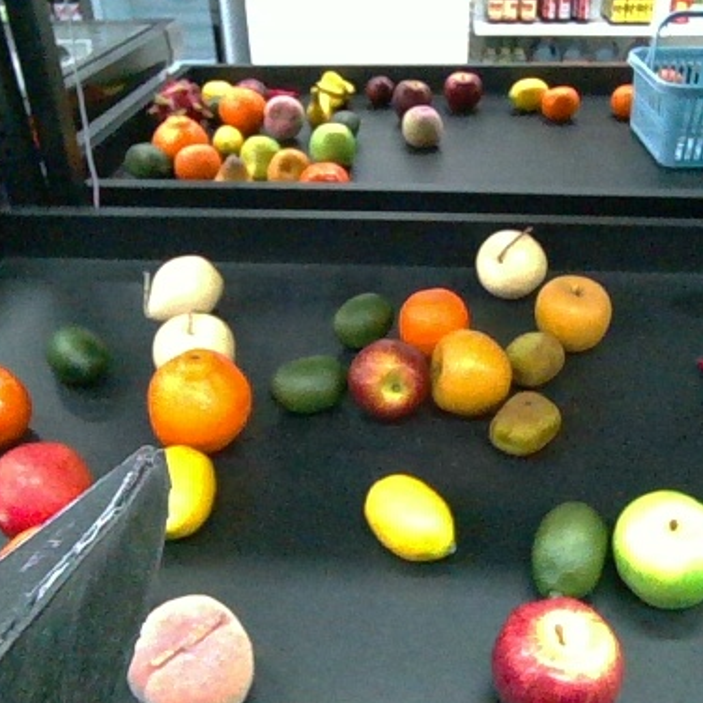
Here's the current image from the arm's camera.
Query: Which direction, up or down in its own view, must the hand go to point right at the red apple at <558, 655>? Reply in plain English.
Result: Pointing the TCP at the red apple at <558, 655> means moving it in the image down.
Query: Still short of the red apple at <558, 655> after the jaws advance 100 millimeters straight ahead? Reply YES or NO.
Result: YES.
Query: Tell me if the red apple at <558, 655> is further right than the fingers. Reply YES or NO.
Result: YES.
